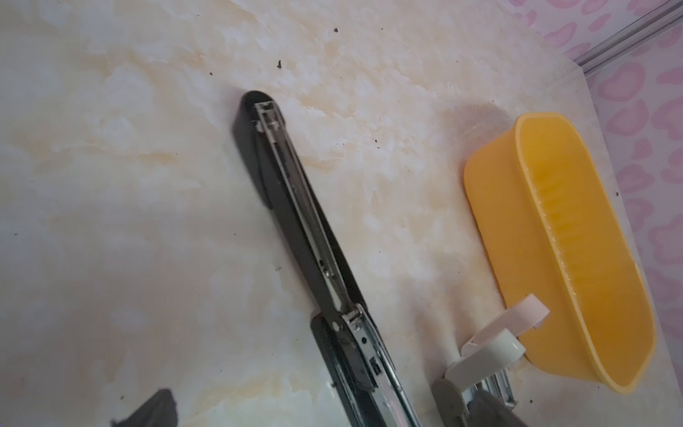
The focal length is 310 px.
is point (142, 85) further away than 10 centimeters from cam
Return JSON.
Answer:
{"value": true}
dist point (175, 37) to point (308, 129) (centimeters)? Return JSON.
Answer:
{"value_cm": 10.5}
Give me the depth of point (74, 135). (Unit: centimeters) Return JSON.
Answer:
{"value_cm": 15.5}
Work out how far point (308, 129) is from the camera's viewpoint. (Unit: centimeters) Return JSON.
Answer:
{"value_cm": 24.4}
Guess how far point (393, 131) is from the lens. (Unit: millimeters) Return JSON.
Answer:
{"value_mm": 301}
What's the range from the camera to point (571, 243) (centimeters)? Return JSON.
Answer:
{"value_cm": 39.3}
